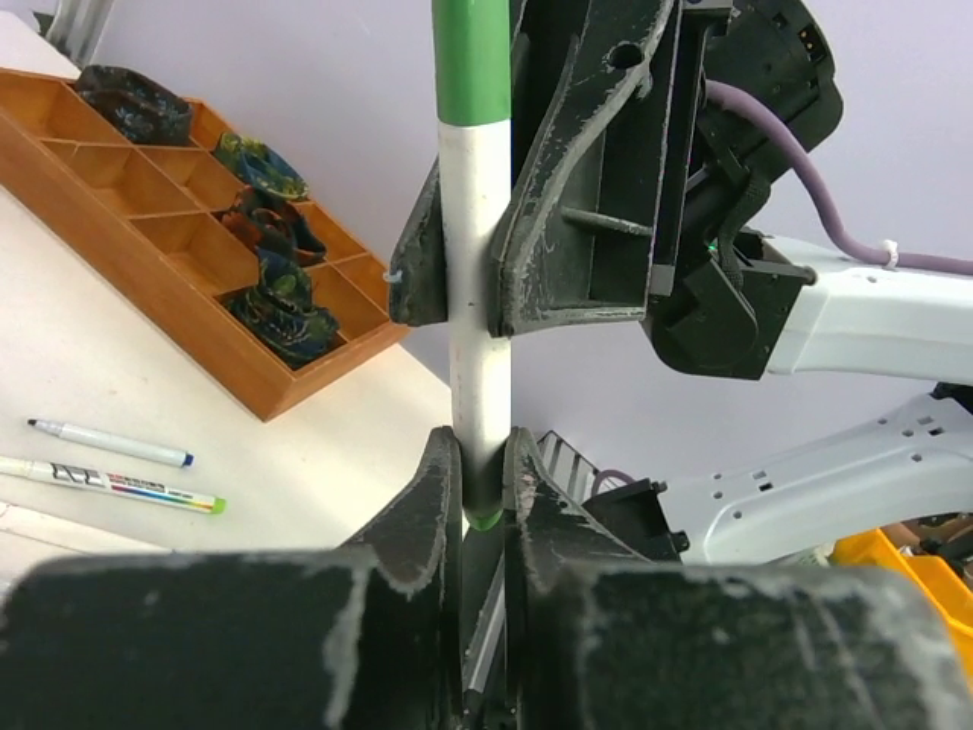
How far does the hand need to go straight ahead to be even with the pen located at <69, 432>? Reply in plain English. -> 10.2 centimetres forward.
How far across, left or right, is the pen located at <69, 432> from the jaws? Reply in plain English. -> Approximately 23.7 centimetres left.
